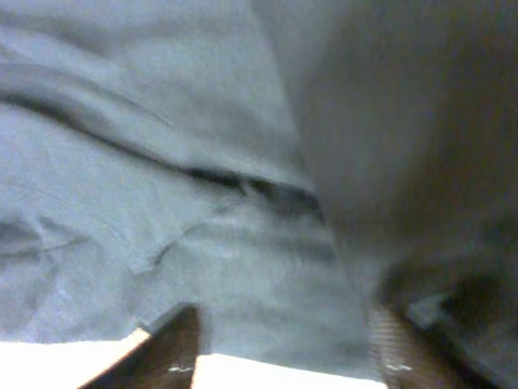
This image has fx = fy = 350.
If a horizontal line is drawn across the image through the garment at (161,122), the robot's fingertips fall below it.
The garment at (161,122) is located 9.9 centimeters from the end effector's fingertips.
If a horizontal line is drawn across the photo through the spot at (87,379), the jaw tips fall above it.
